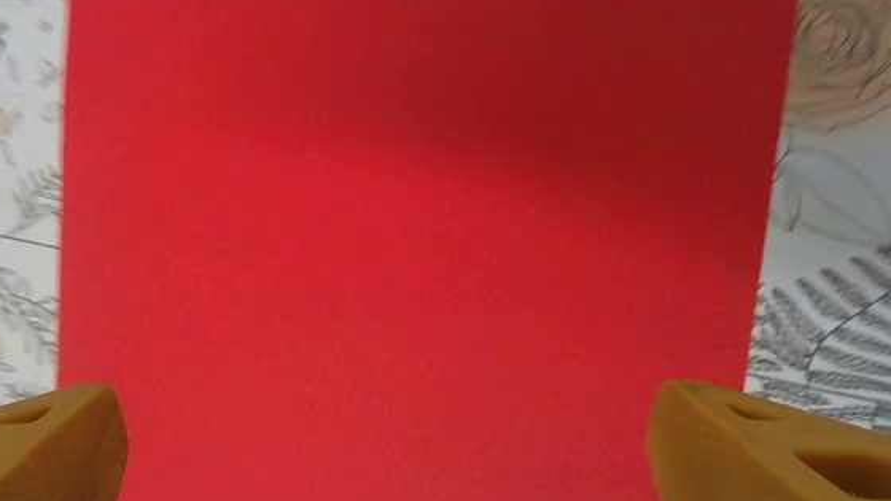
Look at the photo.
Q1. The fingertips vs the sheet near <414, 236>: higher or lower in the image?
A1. In the image, the fingertips appear lower than the sheet near <414, 236>.

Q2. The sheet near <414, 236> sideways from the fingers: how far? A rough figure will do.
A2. 7 millimeters to the right, more or less.

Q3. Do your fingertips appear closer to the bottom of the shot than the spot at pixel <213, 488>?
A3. No.

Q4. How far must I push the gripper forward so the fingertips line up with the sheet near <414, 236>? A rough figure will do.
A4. Approximately 67 millimeters.

